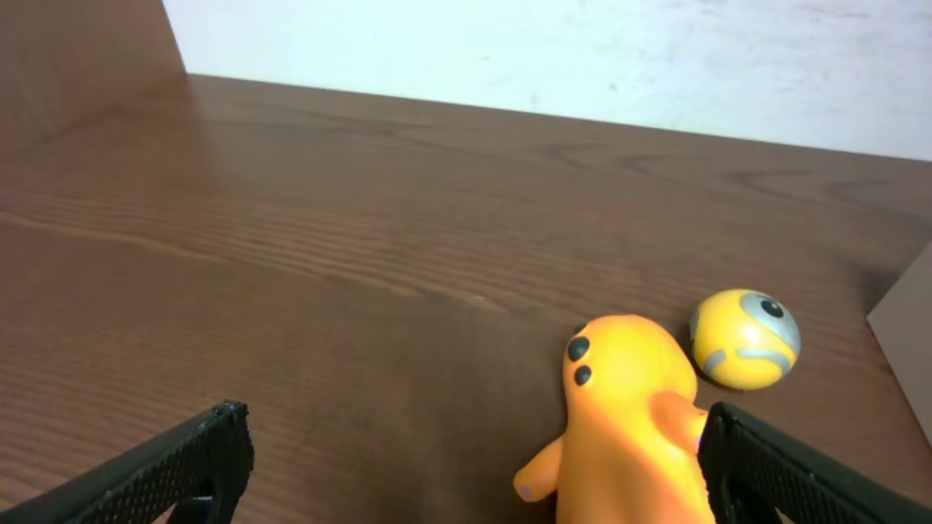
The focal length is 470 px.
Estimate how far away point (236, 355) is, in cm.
29.2
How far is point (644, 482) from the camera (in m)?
0.18
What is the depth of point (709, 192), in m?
0.46
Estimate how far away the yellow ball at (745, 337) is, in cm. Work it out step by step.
Real span: about 5.6 cm
Endpoints: (745, 290), (745, 389)
Span in pixels = 389 - 290 = 99 px
Depth = focal length * real span / span in pixels = 470 * 5.6 / 99 = 26.6 cm
